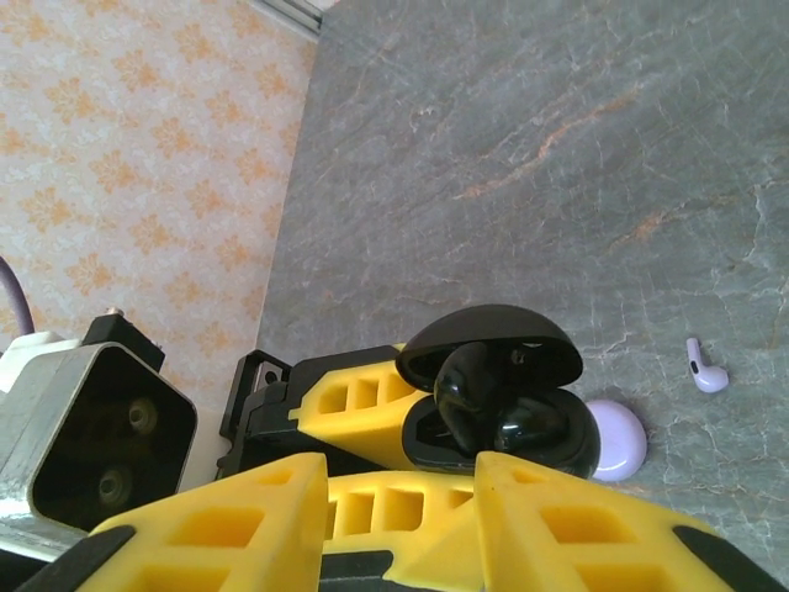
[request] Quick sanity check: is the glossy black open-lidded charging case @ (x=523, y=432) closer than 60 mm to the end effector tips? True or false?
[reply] True.
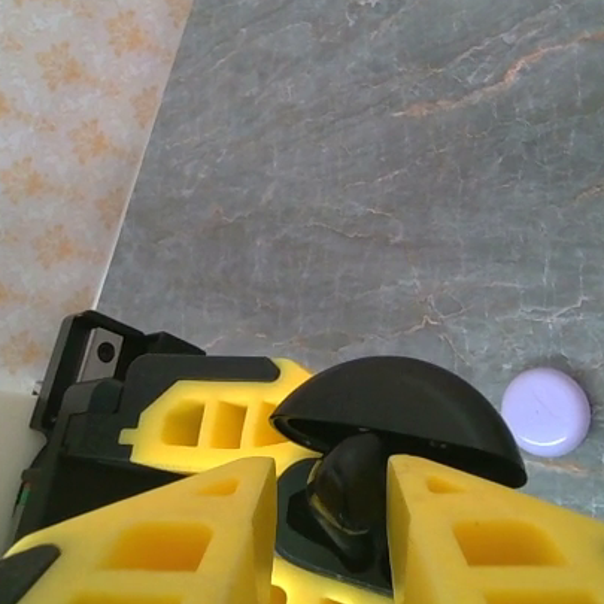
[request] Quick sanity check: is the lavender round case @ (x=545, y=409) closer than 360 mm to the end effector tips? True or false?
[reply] True.
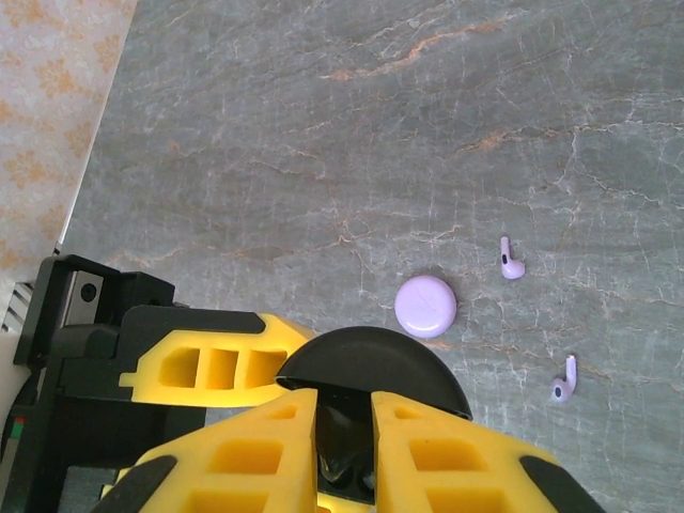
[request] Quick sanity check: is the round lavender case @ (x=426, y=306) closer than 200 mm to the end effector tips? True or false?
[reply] False.
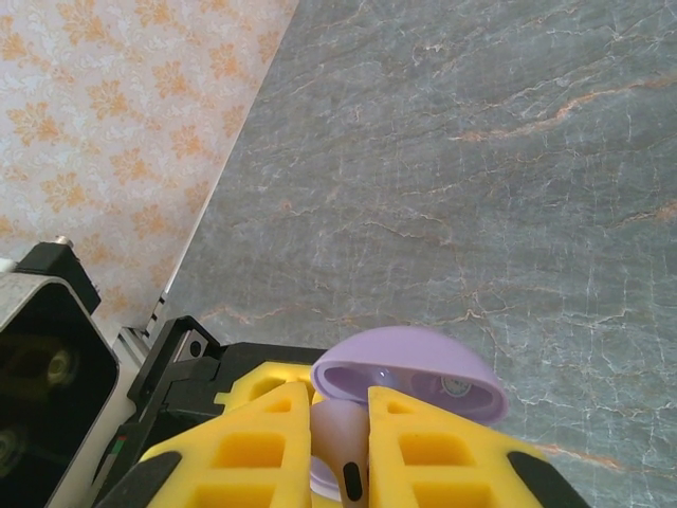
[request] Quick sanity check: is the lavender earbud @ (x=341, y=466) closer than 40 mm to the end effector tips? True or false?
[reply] True.
